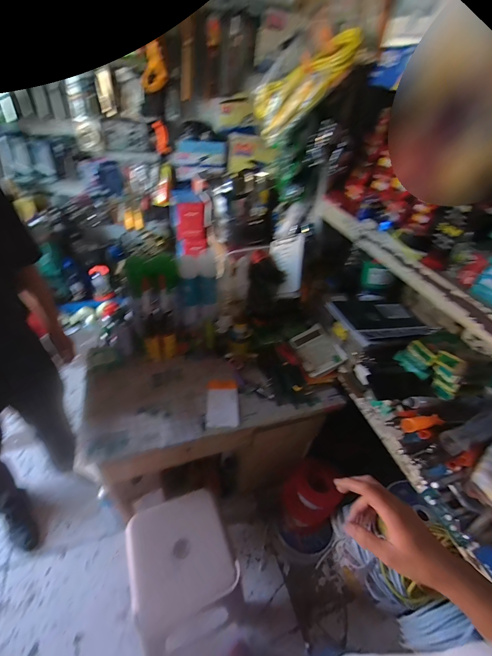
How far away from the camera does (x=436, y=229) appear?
691mm

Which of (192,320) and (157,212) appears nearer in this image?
(192,320)

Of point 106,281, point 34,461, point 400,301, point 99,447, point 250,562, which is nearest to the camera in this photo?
point 99,447

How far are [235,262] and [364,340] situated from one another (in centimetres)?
47.9

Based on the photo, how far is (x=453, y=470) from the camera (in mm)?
659

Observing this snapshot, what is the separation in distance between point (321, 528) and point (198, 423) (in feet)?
2.501

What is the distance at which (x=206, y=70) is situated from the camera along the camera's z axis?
173.4 cm

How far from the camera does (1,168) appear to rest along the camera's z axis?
1.677 metres

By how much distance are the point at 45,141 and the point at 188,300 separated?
156.4 cm

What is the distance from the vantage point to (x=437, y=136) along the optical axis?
597 mm

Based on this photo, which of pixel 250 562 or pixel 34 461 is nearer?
pixel 250 562

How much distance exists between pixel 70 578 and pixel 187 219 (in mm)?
1868

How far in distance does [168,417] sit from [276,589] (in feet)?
2.835

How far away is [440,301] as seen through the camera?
627 millimetres

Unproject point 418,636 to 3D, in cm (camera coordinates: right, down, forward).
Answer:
(55.9, 100.0, 94.9)

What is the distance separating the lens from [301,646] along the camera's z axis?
1.020 metres

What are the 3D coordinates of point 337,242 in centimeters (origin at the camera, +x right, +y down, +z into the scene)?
(32.3, -30.2, 103.0)

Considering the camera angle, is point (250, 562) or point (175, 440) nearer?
point (175, 440)

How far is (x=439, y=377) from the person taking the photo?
84.1cm

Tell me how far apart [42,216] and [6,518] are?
5.521ft

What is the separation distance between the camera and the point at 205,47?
159.9 cm

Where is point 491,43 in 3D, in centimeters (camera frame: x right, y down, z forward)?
(39.3, -45.6, 46.9)

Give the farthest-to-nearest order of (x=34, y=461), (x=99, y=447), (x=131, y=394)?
(x=34, y=461) → (x=131, y=394) → (x=99, y=447)
